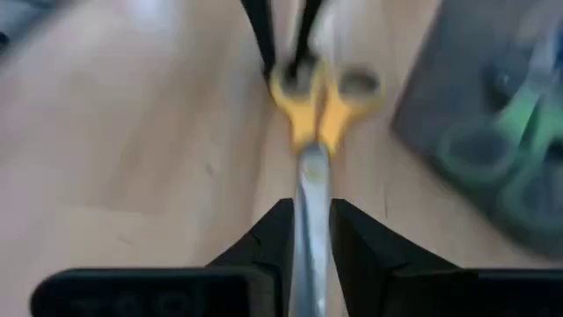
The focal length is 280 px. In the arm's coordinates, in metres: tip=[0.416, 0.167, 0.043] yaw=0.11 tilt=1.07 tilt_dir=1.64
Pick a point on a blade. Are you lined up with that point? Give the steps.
Blade: at (309, 189)
Spot straight below the gripper: (297, 248)
Gap right in the picture ≈ 0.008 m
Gap up in the picture ≈ 0.033 m
Picture right, in the arm's axes = (cos(yaw), sin(yaw)) = (cos(0.11), sin(0.11)) = (0.994, 0.110)
Picture up, in the arm's axes = (-sin(yaw), cos(yaw)) = (-0.110, 0.994)
Move = gap right × picture right + gap up × picture up = 0.008 × (0.994, 0.110) + 0.033 × (-0.110, 0.994) = (0.004, 0.034) m
Target = tip + move = (0.416, 0.167) + (0.004, 0.034) = (0.420, 0.201) m
Distance to move = √(0.004² + 0.034²) = 0.034 m
Lined up (within 0.02 m)? 0.034 ≥ 0.02, so no
